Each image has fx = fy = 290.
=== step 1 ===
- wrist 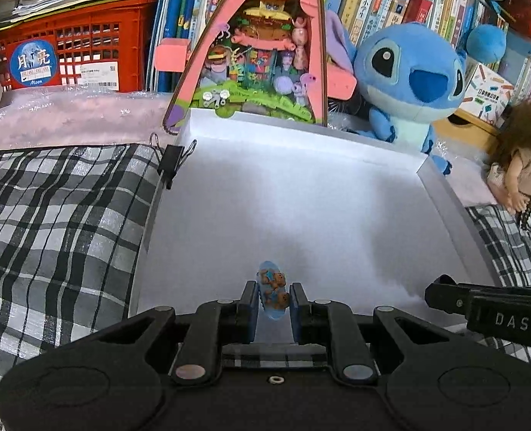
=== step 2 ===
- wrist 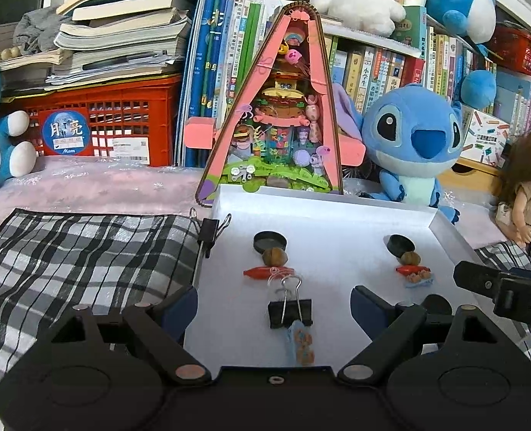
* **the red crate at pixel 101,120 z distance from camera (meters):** 0.37
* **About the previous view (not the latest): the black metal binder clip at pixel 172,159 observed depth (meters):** 0.22
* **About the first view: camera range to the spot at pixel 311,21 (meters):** 0.22
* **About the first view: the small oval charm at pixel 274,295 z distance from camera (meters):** 0.15
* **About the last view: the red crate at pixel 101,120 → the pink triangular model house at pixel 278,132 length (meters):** 0.27
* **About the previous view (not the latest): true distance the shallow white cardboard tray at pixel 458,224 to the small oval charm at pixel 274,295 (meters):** 0.25
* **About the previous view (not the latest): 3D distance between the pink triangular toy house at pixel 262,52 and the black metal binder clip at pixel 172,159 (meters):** 0.15
